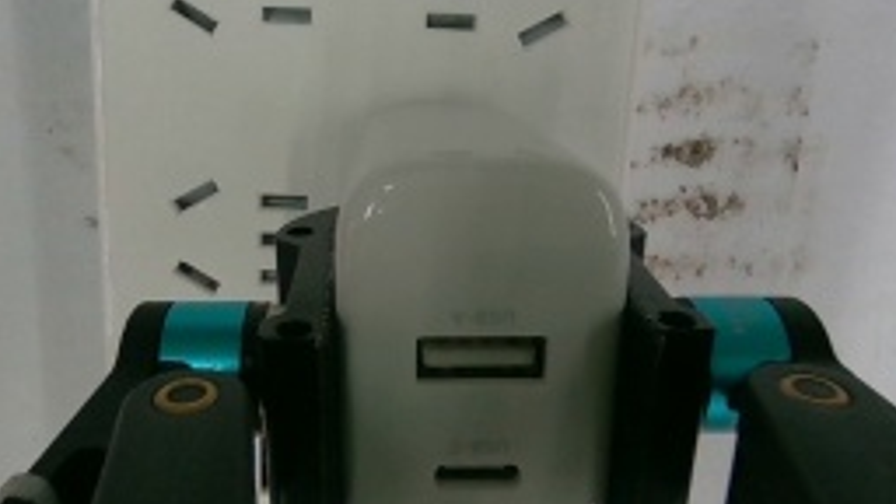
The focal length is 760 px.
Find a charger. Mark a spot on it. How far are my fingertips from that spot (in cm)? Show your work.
Where the fingertips would meet: pixel (433, 271), depth ≈ 11.2 cm
Charger: pixel (481, 253), depth ≈ 8.0 cm
Forward = object depth - fingertip depth = 8.0 - 11.2 = -3.2 cm
Right of the fingertips ≈ 0.2 cm
Down from the fingertips ≈ -0.4 cm
Straight-line distance = √(forward² + right² + down²) = √((-3.2)² + 0.2² + (-0.4)²) = 3.2 cm
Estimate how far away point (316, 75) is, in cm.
11.9
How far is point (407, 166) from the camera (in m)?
0.078
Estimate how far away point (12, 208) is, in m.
0.152
